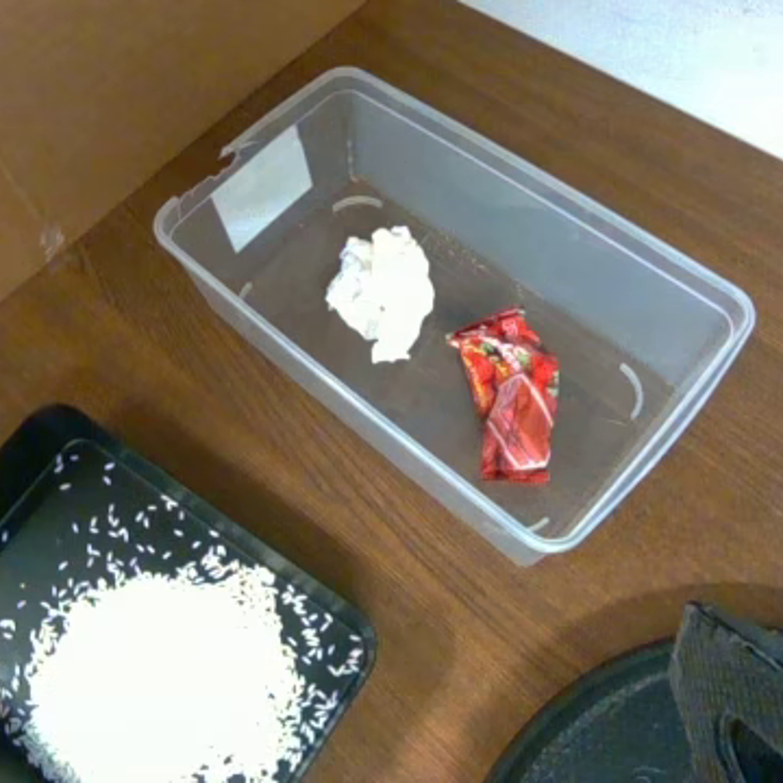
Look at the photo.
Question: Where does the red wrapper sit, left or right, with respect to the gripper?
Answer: Right.

